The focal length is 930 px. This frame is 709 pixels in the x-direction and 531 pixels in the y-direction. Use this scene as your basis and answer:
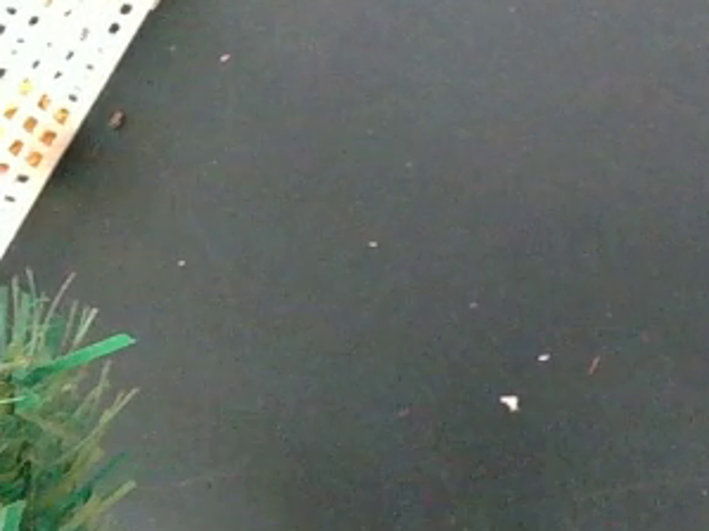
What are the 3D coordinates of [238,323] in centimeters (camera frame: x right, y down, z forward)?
(-4.2, 2.2, 35.3)

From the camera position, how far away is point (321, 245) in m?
0.348

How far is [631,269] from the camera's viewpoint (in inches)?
11.47

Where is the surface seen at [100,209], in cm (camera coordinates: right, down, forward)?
(-10.3, -2.3, 40.3)

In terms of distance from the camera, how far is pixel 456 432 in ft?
0.984

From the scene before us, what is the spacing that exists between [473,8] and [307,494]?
19.0 centimetres

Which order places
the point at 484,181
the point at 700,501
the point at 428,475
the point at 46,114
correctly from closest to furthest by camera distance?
1. the point at 700,501
2. the point at 428,475
3. the point at 484,181
4. the point at 46,114

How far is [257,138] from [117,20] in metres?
0.085

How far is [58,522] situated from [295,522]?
0.160 metres

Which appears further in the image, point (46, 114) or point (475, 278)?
point (46, 114)

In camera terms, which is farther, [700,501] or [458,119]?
[458,119]

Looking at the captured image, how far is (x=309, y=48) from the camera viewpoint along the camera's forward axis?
38.4cm

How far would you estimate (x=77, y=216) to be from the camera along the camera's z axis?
0.408 m

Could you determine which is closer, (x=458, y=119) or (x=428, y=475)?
(x=428, y=475)

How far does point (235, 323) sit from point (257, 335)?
0.036ft

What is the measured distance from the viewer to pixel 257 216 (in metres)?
0.366

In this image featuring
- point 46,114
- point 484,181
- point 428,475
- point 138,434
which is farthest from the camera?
point 46,114

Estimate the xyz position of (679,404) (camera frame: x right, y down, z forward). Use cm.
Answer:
(9.8, 4.2, 27.0)

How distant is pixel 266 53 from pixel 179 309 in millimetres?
111

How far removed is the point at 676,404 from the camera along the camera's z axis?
27.1 cm

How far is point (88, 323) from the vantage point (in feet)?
1.242

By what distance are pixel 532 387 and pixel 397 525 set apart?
0.062 meters

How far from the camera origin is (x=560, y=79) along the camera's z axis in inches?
12.89
